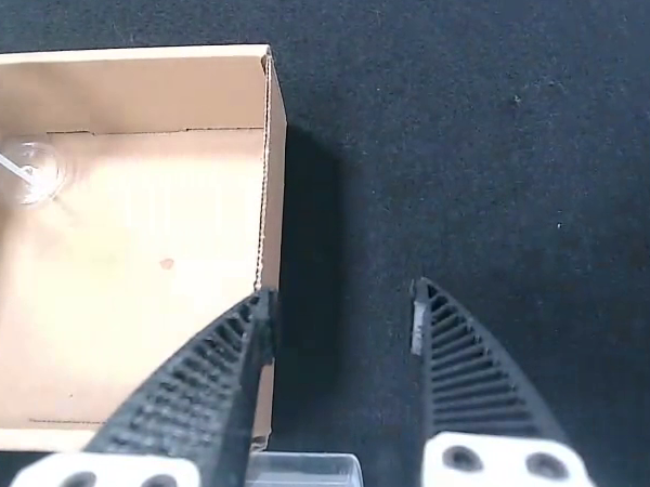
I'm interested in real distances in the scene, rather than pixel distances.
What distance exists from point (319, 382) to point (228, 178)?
4.01 inches

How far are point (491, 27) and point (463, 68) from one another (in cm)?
3.0

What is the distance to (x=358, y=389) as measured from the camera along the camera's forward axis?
19.4cm

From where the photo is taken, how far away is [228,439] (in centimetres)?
9.0

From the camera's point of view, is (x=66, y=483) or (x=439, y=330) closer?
(x=66, y=483)

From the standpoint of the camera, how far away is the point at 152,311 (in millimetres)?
211

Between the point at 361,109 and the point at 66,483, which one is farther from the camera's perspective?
the point at 361,109

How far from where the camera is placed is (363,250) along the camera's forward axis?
21.4 centimetres

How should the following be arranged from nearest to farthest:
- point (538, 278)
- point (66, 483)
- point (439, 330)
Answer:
point (66, 483) < point (439, 330) < point (538, 278)

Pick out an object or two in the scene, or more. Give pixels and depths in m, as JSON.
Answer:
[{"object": "box floor", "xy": [127, 308], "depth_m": 0.212}]

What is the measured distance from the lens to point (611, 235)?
0.207 meters

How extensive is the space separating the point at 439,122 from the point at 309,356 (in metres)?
0.125

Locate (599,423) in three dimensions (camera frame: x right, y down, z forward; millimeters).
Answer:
(104, 68, 182)

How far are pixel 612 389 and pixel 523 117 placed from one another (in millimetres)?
126

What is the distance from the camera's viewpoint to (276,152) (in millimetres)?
204

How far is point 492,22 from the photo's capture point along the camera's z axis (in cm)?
25.0

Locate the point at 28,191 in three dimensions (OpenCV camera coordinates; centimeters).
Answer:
(-13.8, -2.4, 23.4)

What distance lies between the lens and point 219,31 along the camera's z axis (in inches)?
10.32
